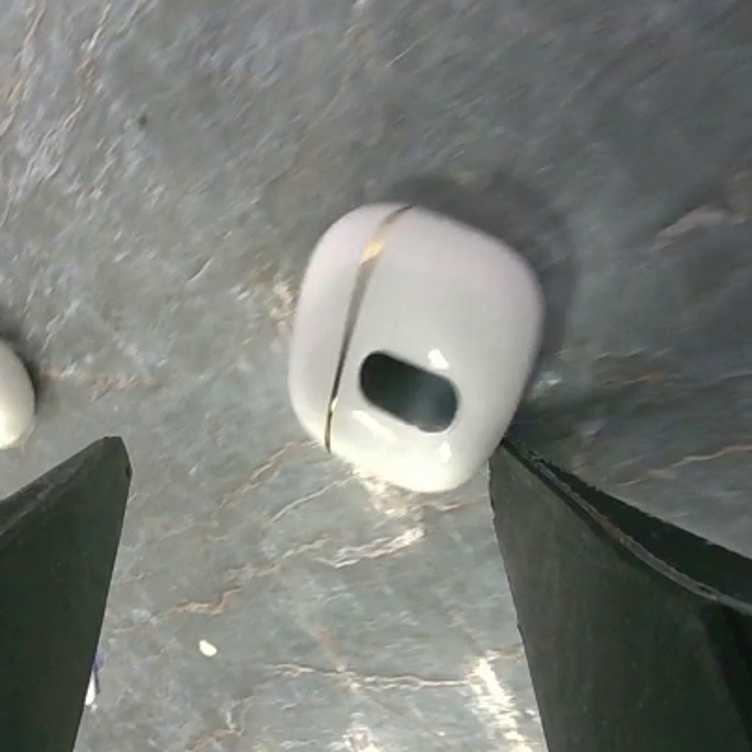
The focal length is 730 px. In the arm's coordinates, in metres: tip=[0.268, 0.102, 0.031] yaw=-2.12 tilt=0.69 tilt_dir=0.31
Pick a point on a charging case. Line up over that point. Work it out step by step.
Charging case: pixel (420, 312)
Where the gripper would land: (313, 451)
Error right in the picture ≈ 0.022 m
Error up in the picture ≈ 0.036 m
Picture right, in the arm's axes = (cos(yaw), sin(yaw)) = (cos(-2.12), sin(-2.12)) = (-0.522, -0.853)
Picture up, in the arm's axes = (-sin(yaw), cos(yaw)) = (0.853, -0.522)
Move = error right × picture right + error up × picture up = 0.022 × (-0.522, -0.853) + 0.036 × (0.853, -0.522) = (0.019, -0.038) m
Target = tip + move = (0.268, 0.102) + (0.019, -0.038) = (0.287, 0.064) m
Length of the move = √(0.019² + (-0.038)²) = 0.042 m
Lined up before moving (within 0.02 m)? 0.042 ≥ 0.02, so no
